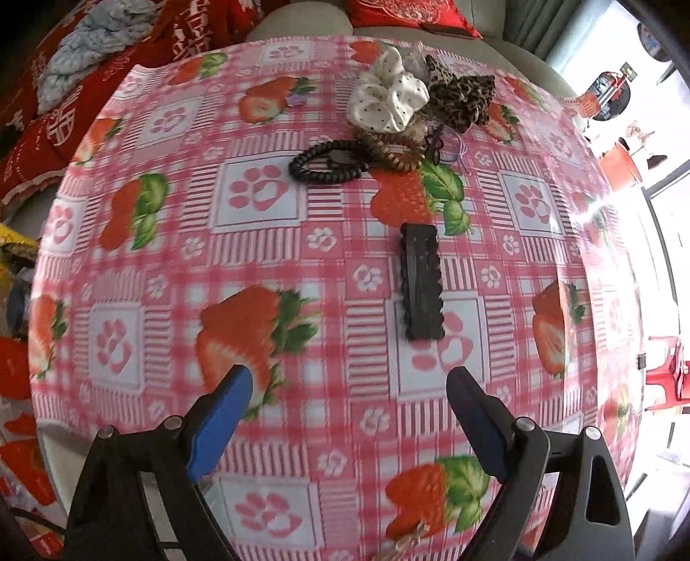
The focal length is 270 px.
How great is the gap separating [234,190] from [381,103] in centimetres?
14.5

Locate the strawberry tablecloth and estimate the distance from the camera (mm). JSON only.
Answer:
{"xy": [268, 241], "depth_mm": 177}

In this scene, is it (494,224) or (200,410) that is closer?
(200,410)

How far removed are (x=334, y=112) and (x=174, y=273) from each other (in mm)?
201

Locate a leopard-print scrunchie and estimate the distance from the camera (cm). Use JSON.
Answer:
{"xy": [459, 92], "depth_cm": 18.9}

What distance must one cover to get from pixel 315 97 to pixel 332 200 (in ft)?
0.443

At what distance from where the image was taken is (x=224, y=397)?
0.285ft

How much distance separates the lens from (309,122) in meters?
0.206

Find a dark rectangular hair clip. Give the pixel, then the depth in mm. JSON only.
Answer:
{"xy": [420, 282], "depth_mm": 173}

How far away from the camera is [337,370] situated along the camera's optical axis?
16.3 centimetres

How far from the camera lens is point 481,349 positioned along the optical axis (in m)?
0.174

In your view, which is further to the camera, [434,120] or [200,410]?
[434,120]

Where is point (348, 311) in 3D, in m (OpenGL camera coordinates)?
(0.000, -0.011, -0.172)

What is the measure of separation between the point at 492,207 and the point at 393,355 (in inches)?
6.14

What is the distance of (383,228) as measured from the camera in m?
0.187

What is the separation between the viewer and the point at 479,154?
21.5 cm

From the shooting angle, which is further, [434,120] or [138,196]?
[434,120]

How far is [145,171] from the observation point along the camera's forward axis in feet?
0.608

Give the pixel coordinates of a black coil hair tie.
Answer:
(330, 162)

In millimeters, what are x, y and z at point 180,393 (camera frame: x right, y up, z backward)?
(-118, -69, -151)

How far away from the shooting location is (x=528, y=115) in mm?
249

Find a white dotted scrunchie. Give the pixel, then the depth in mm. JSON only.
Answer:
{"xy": [386, 102], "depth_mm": 182}
